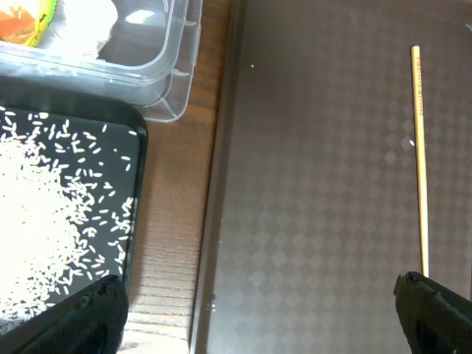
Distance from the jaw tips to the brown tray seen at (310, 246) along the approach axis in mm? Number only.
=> 165
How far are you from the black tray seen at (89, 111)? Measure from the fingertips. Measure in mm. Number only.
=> 220
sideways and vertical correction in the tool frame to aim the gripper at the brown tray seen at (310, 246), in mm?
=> right 47; down 114
